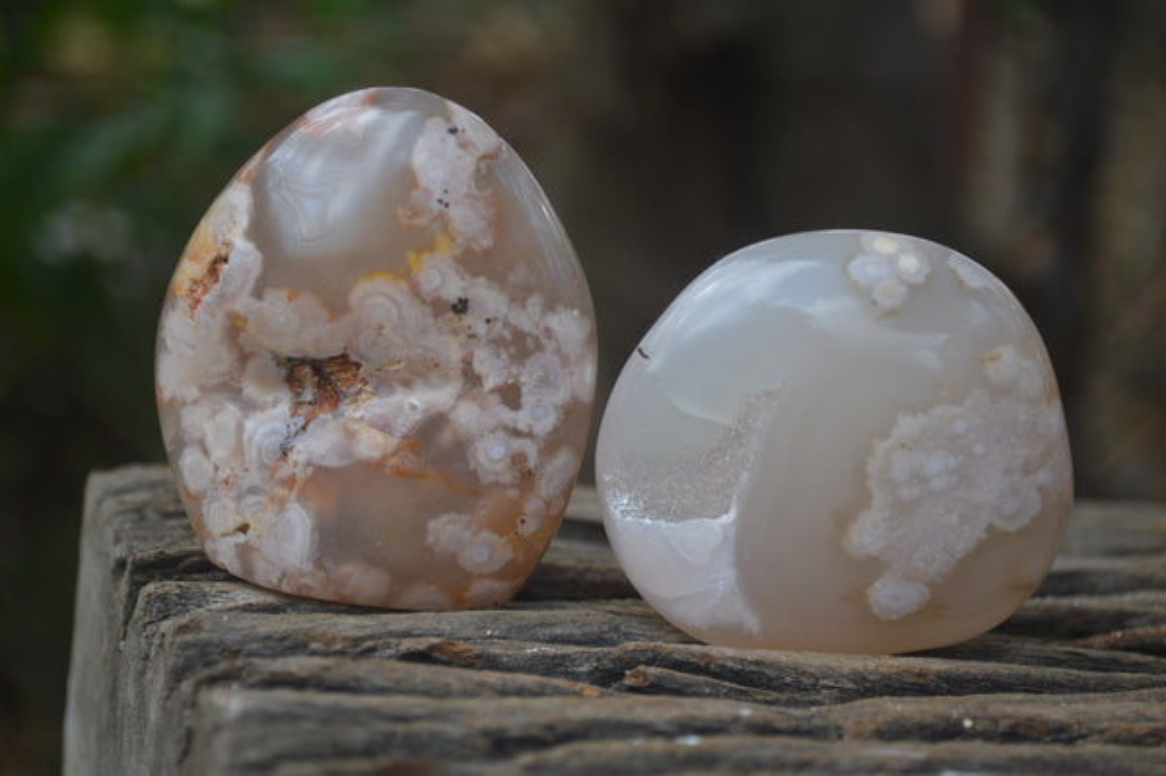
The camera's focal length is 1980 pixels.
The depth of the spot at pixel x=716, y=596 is 10.6 in.
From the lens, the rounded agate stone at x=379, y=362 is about 11.1 in away.
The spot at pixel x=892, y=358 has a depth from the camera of 10.5 in.
